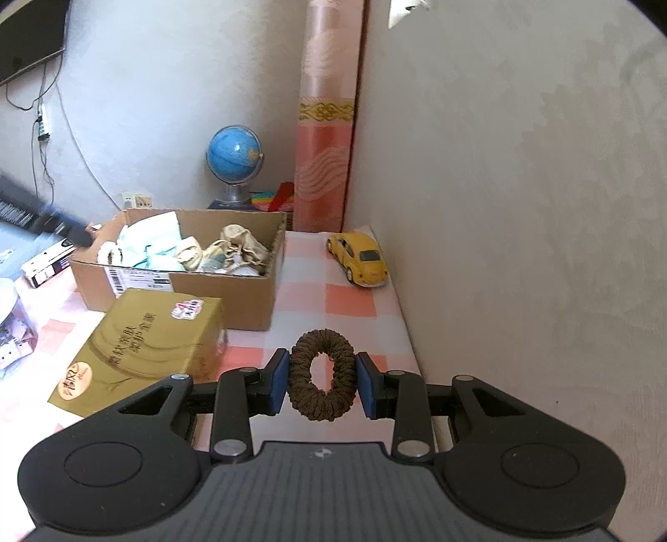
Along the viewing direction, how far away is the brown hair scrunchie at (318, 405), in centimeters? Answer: 13 cm
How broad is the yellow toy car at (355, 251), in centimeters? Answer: 5 cm
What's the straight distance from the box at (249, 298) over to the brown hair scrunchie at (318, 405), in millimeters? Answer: 159 mm
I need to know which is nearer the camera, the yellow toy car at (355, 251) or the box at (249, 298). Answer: The box
